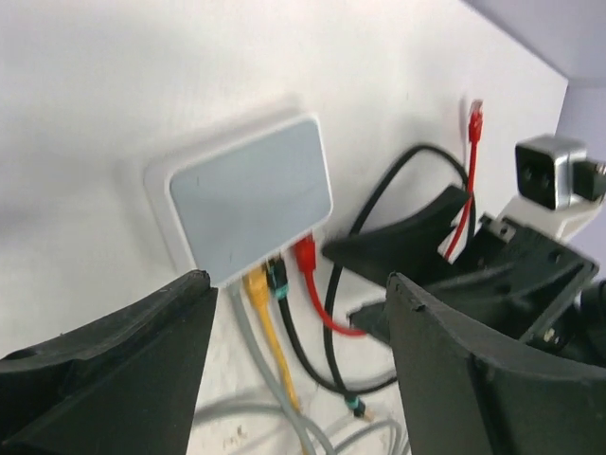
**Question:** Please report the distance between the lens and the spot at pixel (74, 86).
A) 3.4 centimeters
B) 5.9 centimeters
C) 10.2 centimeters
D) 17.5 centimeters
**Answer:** D

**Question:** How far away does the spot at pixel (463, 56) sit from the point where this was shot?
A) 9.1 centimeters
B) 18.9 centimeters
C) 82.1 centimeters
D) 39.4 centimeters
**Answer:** D

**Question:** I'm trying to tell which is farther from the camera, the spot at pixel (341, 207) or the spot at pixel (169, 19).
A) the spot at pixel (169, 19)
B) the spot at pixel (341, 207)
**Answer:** B

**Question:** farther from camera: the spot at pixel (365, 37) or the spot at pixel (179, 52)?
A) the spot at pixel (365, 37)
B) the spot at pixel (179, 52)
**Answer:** A

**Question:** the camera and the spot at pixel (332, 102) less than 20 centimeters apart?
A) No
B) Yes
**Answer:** A

